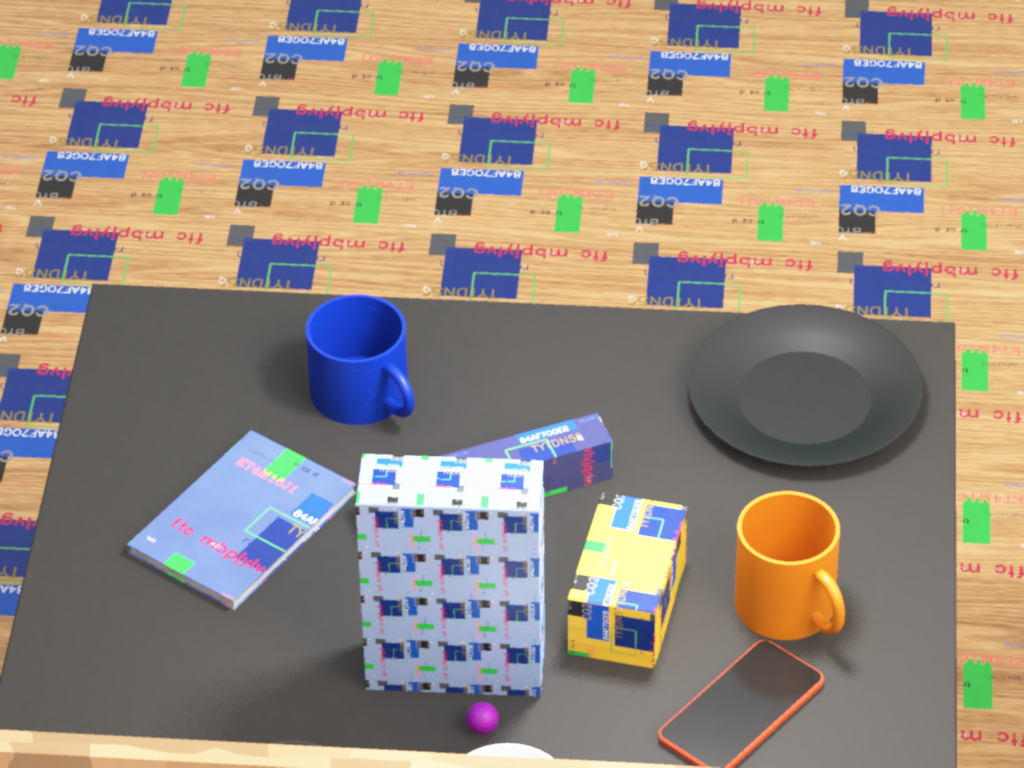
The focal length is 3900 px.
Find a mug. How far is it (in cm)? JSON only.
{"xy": [358, 360], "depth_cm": 343.2}
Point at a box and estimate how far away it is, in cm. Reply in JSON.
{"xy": [452, 574], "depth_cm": 315.1}
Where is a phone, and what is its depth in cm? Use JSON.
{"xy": [741, 707], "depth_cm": 322.5}
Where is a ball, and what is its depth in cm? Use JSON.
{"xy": [482, 718], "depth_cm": 320.0}
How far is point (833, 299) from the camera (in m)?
4.528
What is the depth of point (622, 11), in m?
4.922
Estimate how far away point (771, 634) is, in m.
3.288
